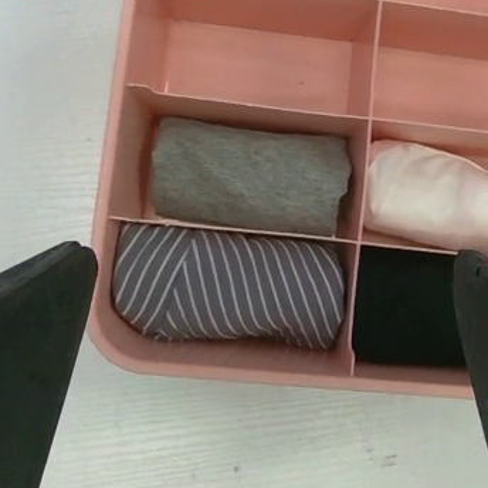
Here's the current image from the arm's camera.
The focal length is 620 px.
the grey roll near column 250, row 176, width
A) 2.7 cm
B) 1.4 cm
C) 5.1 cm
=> C
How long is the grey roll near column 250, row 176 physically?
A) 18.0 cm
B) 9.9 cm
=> B
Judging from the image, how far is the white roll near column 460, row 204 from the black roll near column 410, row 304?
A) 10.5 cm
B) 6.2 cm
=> B
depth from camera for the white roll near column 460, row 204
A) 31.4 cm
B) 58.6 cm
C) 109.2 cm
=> A
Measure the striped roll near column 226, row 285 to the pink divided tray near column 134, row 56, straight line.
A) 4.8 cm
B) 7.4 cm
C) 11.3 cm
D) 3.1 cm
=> C
